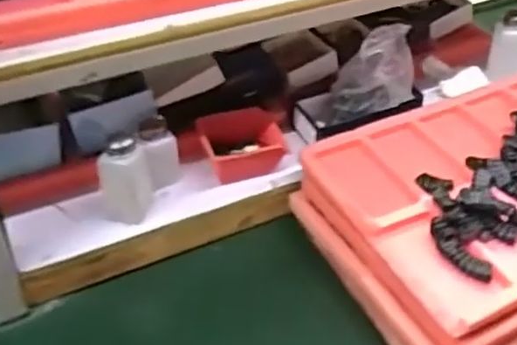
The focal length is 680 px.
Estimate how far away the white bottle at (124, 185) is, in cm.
92.7
